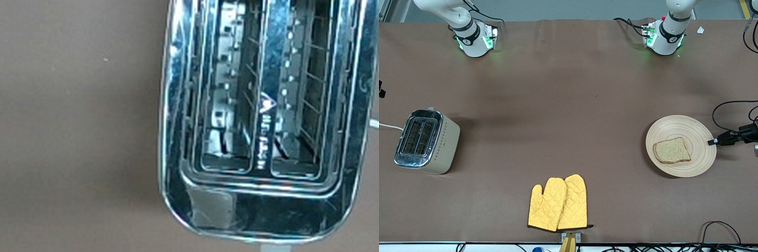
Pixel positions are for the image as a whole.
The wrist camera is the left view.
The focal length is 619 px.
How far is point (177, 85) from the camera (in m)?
0.45
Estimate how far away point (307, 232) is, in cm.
46.6
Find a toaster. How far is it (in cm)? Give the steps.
Location: (268, 90)
Endpoints: (164, 62), (373, 84)
Apparent size = sqrt((373 - 164)^2 + (84 - 62)^2) = 210 px
True size ≈ 15.4 cm
Distance = focal length * true size / apparent size = 619 * 15.4 / 210 = 45.4 cm
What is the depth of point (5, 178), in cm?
63.5
